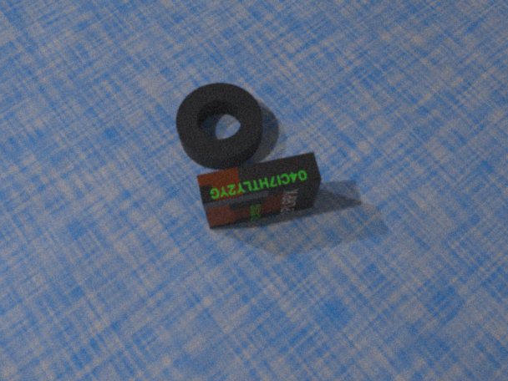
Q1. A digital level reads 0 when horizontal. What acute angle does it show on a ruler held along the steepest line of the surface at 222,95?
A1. 1°.

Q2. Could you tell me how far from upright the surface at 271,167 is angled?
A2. 90°.

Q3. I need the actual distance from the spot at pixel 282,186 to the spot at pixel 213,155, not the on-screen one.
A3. 6.7 cm.

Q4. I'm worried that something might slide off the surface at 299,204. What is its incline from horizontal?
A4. 90°.

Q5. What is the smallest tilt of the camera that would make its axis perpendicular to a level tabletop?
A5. 22°.

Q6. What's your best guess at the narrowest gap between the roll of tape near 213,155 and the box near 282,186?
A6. 2.4 cm.

